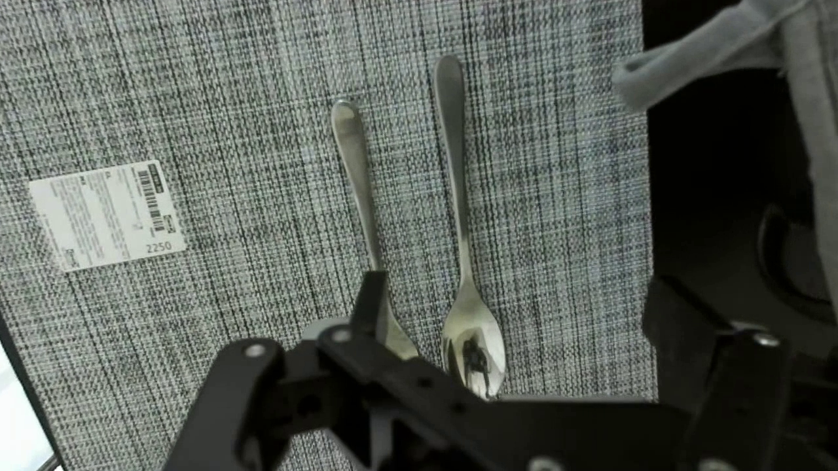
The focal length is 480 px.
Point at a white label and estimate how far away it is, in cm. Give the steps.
Pixel: (108, 215)
Edges: (43, 227), (173, 204)
Apparent span = sqrt((173 - 43)^2 + (227 - 204)^2) = 132 px
Real span: about 6.1 cm
Depth = focal length * real span / apparent span = 480 * 6.1 / 132 = 22.2 cm
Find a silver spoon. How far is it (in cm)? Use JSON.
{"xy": [462, 241], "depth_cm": 23.8}
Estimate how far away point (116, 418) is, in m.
0.252
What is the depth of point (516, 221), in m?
0.243
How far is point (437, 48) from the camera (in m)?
0.217
